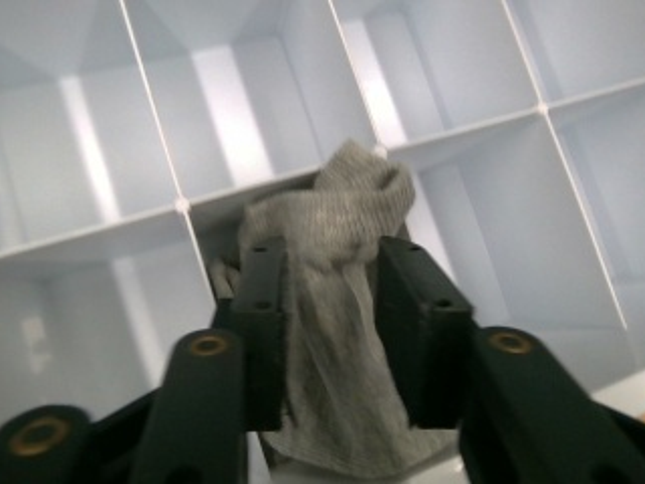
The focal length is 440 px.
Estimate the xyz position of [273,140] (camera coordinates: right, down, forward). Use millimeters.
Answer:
(-20, -41, 177)

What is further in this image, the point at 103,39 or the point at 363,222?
the point at 103,39

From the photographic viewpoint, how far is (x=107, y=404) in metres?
0.15

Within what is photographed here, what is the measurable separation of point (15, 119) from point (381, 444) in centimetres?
16.6

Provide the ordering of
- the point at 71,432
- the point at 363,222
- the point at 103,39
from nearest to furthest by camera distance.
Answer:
the point at 71,432
the point at 363,222
the point at 103,39

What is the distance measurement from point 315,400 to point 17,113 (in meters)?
0.15

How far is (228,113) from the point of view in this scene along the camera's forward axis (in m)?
0.17

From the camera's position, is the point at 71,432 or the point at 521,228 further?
the point at 521,228

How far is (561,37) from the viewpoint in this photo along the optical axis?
0.20m

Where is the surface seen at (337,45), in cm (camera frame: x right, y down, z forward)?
(0.4, -6.1, 13.5)

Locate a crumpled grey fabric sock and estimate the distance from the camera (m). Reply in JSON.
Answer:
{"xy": [323, 273], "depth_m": 0.104}

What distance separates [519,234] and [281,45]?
0.12m

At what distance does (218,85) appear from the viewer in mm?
175

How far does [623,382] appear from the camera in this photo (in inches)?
4.29

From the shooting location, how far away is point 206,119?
17.2 cm

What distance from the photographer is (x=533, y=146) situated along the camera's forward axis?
6.19 inches

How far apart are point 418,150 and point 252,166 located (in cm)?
6.5

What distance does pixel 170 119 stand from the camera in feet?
0.55
